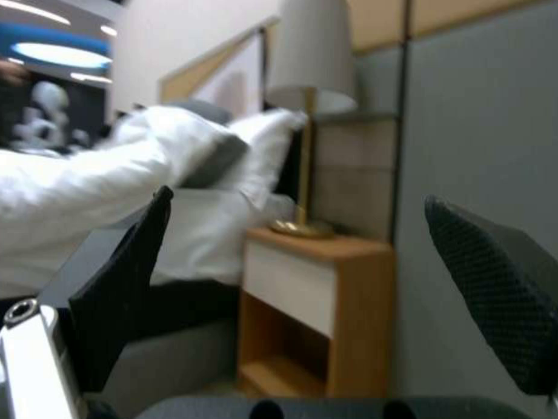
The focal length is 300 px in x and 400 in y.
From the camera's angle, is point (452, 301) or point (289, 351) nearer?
point (452, 301)

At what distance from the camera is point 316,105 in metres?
1.075

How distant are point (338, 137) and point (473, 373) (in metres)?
0.680

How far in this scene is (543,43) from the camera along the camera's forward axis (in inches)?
26.20

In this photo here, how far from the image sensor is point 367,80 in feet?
3.300

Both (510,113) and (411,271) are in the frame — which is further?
(411,271)

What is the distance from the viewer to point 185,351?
0.934 m

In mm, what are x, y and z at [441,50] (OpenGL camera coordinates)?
(456, 334, -825)

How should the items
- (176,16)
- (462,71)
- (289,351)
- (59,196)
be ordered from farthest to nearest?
(176,16) > (289,351) > (462,71) > (59,196)

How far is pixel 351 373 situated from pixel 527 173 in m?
0.564

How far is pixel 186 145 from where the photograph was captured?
2.948ft

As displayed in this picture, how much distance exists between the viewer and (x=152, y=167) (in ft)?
2.618

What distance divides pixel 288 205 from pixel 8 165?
2.742 ft

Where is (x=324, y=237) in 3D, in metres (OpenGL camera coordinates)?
(0.143, -0.068, -0.936)

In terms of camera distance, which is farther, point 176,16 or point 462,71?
point 176,16

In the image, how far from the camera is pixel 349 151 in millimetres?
1060

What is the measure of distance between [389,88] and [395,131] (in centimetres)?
10.9

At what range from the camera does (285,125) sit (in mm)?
1165

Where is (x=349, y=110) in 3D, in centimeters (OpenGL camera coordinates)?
(24.0, 25.5, -101.2)

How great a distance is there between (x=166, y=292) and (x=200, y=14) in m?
1.599

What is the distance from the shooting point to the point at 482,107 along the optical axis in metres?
0.752

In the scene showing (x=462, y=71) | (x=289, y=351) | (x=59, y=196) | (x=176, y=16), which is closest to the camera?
(x=59, y=196)

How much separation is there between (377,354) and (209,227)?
59.3 centimetres
